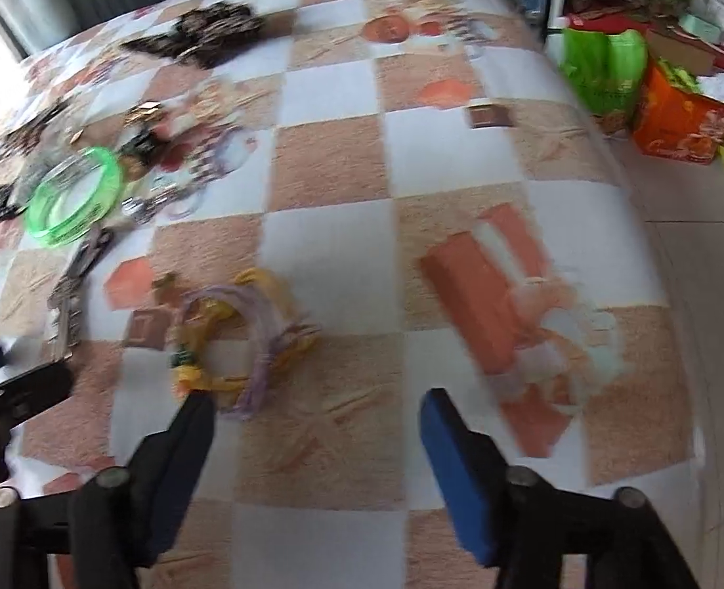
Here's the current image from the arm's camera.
Can you tell me which is farther away, point [70, 500] or the sunflower at [241, 334]?

The sunflower at [241, 334]

Can you tell me which is farther away, point [468, 12] or point [214, 238]?

Point [468, 12]

what depth is point [124, 417] at
No need to be exact. Don't use digits.

One hundred forty-seven millimetres

In this picture, how far from the camera is point [240, 252]? No need to be exact. Don't use digits.

One hundred eighty millimetres

What's the range from the camera to point [357, 300]? No need to be exact. Don't use digits.

One hundred sixty-two millimetres

